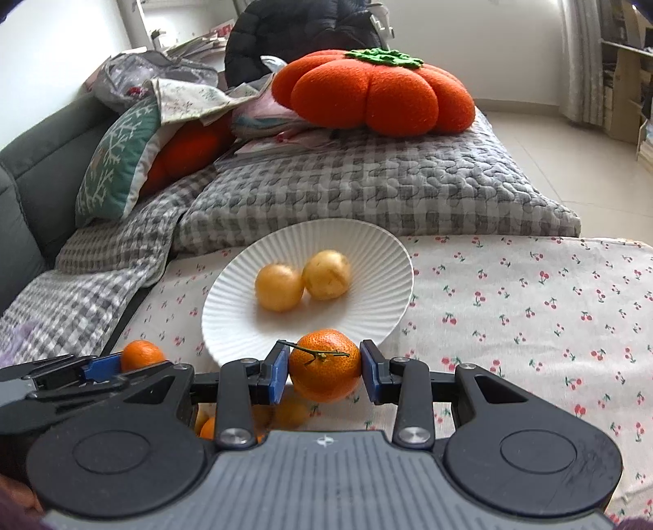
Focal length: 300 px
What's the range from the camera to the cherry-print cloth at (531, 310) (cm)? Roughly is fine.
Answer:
Around 25 cm.
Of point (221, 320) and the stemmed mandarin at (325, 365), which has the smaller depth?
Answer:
The stemmed mandarin at (325, 365) is closest.
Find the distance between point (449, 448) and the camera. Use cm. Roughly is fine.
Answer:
Estimated at 5 cm.
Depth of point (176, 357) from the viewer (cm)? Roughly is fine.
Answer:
Estimated at 32 cm.
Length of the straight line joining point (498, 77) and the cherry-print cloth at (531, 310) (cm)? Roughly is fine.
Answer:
They're about 216 cm apart.
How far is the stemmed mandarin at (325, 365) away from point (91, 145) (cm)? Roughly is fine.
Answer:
About 103 cm.
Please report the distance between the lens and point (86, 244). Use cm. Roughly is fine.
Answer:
That's 56 cm.
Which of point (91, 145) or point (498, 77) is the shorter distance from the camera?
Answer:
Looks like point (91, 145).
